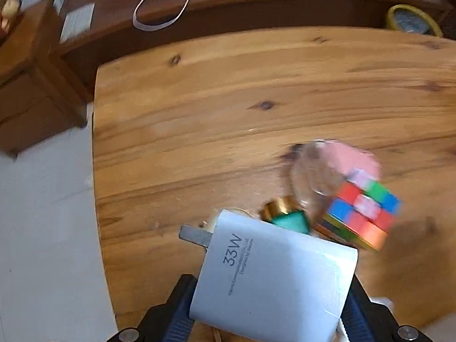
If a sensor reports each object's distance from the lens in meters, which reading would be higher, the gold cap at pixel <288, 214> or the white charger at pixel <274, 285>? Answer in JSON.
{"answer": "the gold cap"}
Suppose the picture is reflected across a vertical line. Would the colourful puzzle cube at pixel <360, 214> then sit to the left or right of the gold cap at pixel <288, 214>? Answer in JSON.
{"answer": "left"}
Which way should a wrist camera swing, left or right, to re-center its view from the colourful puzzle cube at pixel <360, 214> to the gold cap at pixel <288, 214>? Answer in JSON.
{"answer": "left"}
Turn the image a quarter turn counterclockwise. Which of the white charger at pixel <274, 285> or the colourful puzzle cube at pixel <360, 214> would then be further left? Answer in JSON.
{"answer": "the colourful puzzle cube"}
